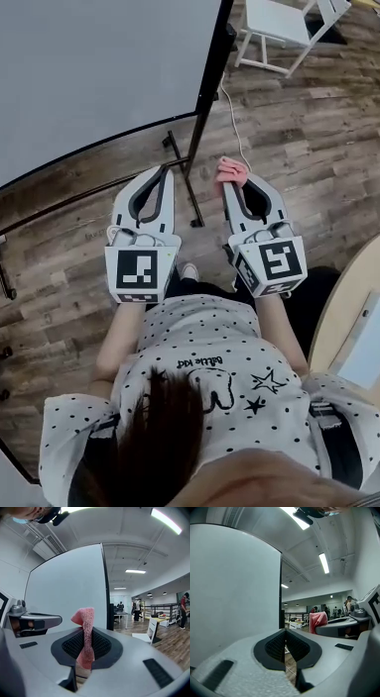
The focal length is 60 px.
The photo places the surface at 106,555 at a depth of 224.7 centimeters.
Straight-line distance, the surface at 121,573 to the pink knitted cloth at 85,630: 472.8 centimeters.
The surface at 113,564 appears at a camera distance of 288.3 centimeters.
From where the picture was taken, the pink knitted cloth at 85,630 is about 8.4 centimeters away.
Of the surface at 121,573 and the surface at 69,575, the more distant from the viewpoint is the surface at 121,573.
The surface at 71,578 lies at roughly 38.2 centimeters from the camera.
